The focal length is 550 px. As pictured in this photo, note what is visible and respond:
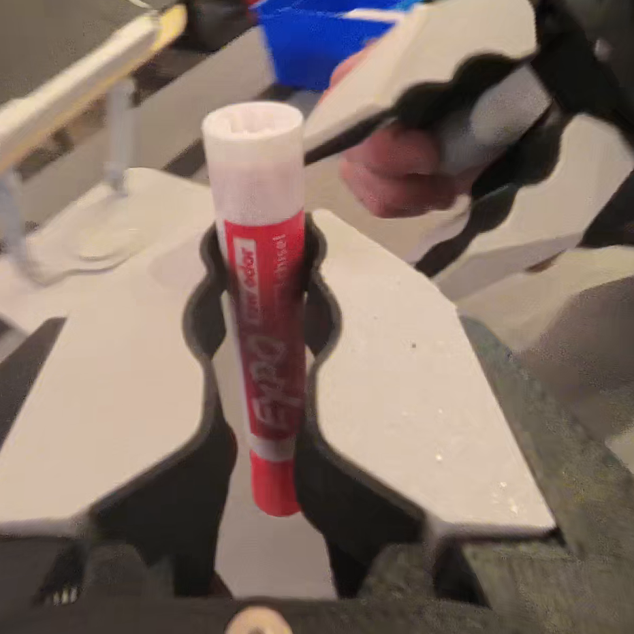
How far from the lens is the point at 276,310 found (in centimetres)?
12.0

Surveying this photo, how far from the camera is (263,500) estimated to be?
16.5 centimetres

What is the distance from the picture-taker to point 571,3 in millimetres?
174

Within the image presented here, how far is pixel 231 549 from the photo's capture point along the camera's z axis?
1.058 feet

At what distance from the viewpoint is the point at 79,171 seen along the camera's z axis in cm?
60.1

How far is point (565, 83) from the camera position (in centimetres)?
18.7

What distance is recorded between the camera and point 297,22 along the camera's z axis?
0.60 metres

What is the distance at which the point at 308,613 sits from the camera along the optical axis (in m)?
0.05

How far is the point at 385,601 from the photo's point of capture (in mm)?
57
